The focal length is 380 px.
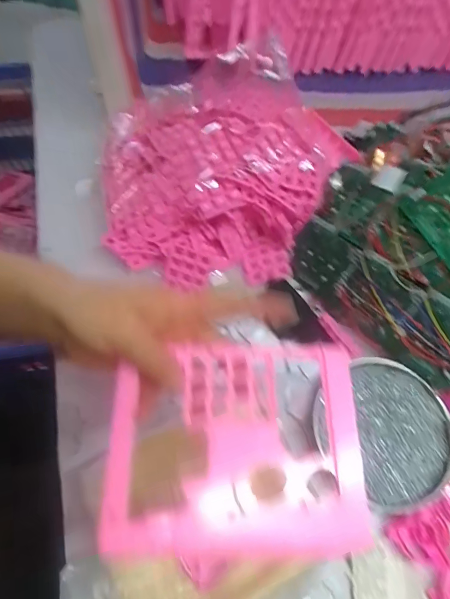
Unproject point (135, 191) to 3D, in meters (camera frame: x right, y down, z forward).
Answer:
(-0.094, -0.114, 0.402)

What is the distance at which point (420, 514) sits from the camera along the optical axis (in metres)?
0.34

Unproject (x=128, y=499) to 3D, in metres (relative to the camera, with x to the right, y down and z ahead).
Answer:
(-0.057, 0.117, 0.224)

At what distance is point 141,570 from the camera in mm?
306

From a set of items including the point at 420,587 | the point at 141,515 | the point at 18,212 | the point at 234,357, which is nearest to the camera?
the point at 141,515

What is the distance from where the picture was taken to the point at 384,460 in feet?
1.19

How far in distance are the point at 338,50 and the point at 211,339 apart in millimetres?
525

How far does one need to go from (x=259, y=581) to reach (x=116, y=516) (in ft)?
0.52

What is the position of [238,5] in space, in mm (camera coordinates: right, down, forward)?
(18, -388, 505)

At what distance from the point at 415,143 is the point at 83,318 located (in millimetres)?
351

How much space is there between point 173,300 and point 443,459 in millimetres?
306

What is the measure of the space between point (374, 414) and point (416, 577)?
13.9 centimetres

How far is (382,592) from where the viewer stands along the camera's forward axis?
12.99 inches

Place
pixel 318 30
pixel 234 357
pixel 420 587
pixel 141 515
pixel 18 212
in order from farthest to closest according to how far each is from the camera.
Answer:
pixel 18 212, pixel 318 30, pixel 420 587, pixel 234 357, pixel 141 515

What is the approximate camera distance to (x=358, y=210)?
39.5 centimetres

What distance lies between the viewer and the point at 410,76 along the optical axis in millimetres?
603

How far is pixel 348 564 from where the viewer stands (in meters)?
0.34

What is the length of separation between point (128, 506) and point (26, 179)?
1102mm

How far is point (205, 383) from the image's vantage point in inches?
10.36

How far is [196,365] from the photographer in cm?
26.8

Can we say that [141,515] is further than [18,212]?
No

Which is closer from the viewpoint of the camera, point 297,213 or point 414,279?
point 414,279

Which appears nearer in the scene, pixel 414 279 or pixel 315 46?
pixel 414 279
